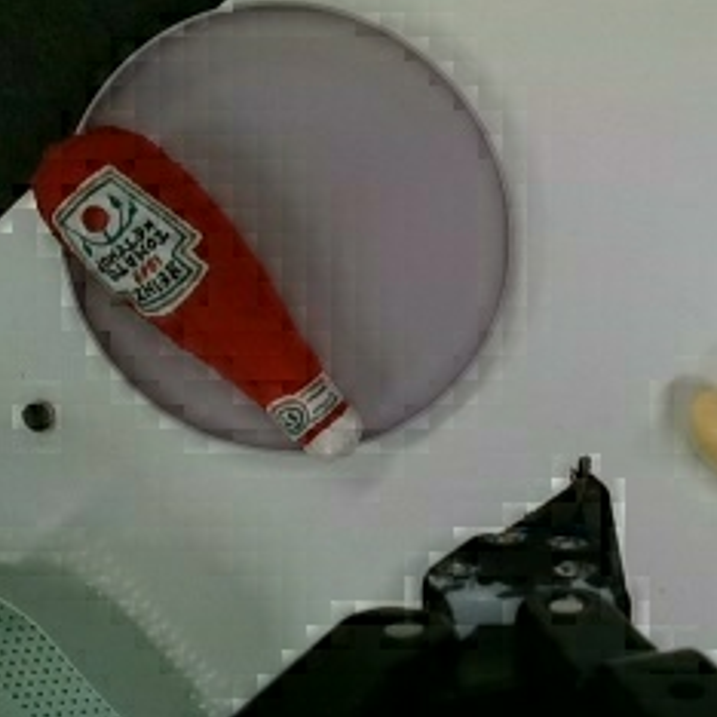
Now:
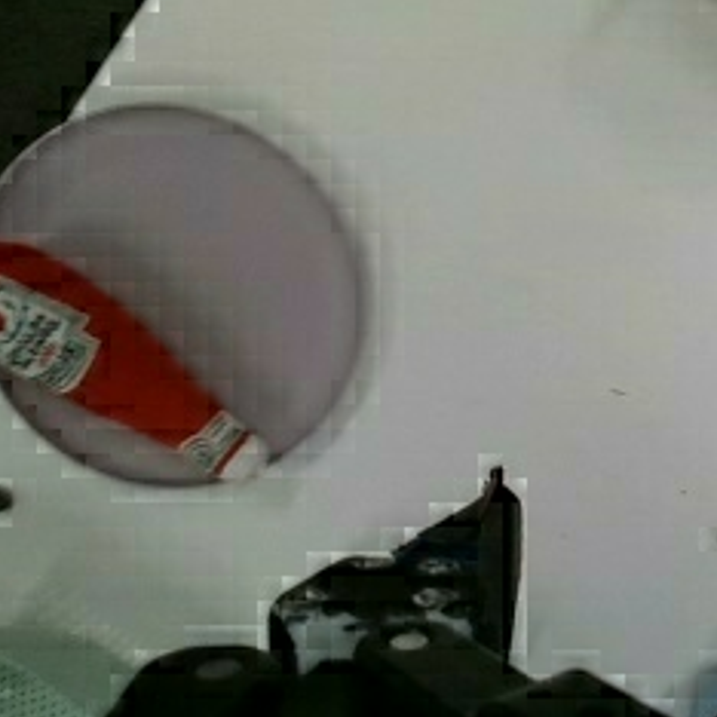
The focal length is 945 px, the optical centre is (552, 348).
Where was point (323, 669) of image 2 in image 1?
on the gripper
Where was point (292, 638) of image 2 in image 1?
on the gripper
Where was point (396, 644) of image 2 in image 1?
on the gripper
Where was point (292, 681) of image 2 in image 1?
on the gripper
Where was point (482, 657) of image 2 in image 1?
on the gripper
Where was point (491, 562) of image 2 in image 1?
on the gripper
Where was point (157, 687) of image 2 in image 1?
on the gripper
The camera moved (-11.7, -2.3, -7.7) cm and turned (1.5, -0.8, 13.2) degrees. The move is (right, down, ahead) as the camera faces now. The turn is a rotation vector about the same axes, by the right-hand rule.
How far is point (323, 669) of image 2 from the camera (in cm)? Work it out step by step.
Same point in image 1: it moves with the camera, so can't triangulate
Estimated depth: about 10.4 cm
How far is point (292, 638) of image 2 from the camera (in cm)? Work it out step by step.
Same point in image 1: it moves with the camera, so can't triangulate
Estimated depth: about 10.4 cm
